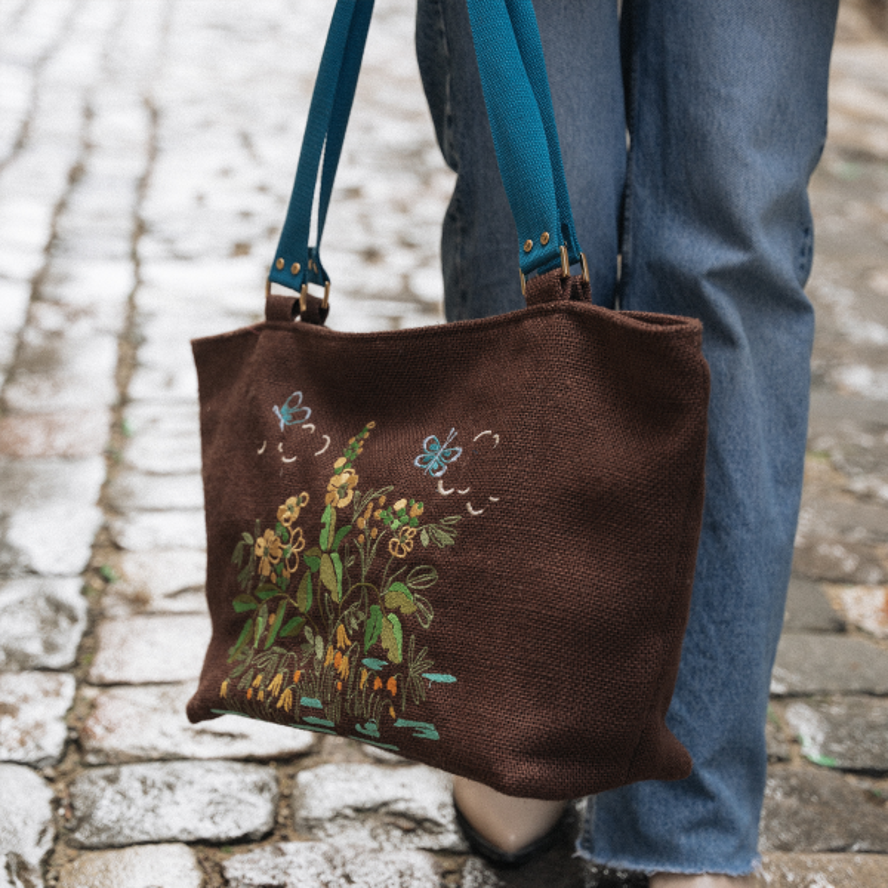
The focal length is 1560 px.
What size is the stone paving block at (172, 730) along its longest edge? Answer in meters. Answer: 0.23
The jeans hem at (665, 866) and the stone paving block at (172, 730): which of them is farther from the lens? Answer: stone paving block
